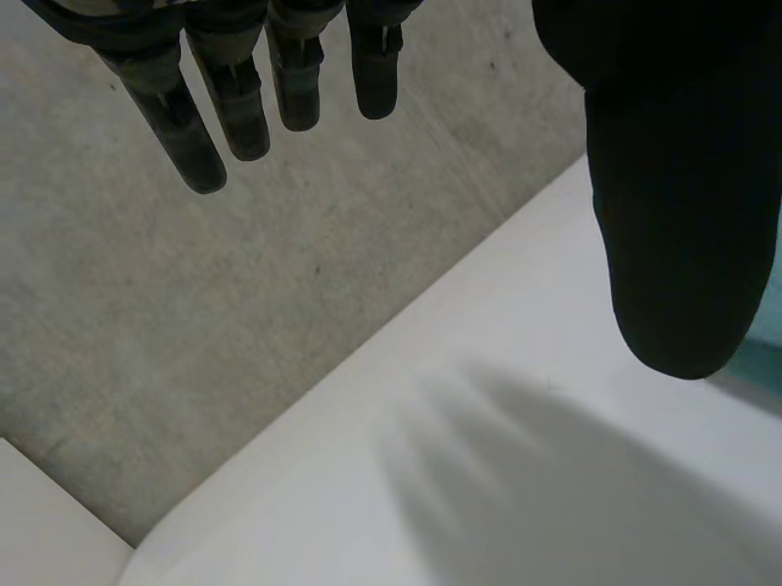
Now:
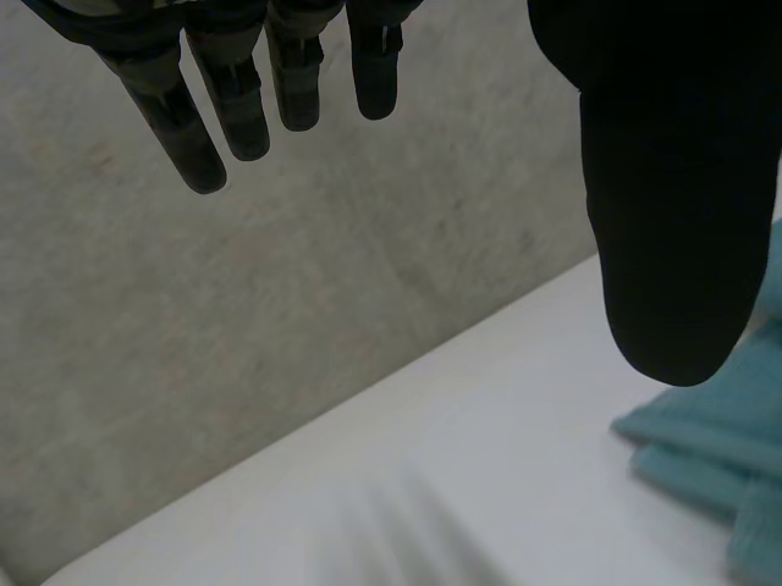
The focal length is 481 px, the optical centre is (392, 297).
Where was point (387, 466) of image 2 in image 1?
[494, 336]
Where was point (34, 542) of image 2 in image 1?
[133, 493]
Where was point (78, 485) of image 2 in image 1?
[159, 430]
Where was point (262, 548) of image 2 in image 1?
[365, 452]
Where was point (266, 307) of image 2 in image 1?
[310, 201]
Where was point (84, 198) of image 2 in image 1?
[78, 114]
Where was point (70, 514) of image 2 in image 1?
[159, 461]
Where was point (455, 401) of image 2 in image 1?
[557, 251]
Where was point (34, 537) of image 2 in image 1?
[131, 488]
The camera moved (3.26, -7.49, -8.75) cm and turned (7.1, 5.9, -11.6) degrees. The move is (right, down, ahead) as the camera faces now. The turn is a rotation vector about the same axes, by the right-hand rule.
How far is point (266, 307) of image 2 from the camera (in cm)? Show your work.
Same point in image 1: (310, 201)
Lens distortion: small
With the camera's turn undone = (310, 201) rotated by (-7.1, -5.9, 11.6) degrees = (276, 241)
Shift in y = 241 − 307 = -66 px
Pixels from centre = 241 − 297 = -56 px
Depth = (focal length × move down − pixels from centre × move ahead) / shift = (481 × (-7.49) − (-56) × (-8.75)) / (-66) = (-3602.69 − 490) / (-66) = -4092.69 / (-66) = 62.0 cm
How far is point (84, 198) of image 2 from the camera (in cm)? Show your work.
Same point in image 1: (78, 114)
Lens distortion: small
With the camera's turn undone = (78, 114) rotated by (-7.1, -5.9, 11.6) degrees = (60, 104)
Shift in y = 104 − 198 = -94 px
Pixels from centre = 104 − 297 = -193 px
Depth = (focal length × move down − pixels from centre × move ahead) / shift = (481 × (-7.49) − (-193) × (-8.75)) / (-94) = (-3602.69 − 1688.75) / (-94) = -5291.44 / (-94) = 56.3 cm
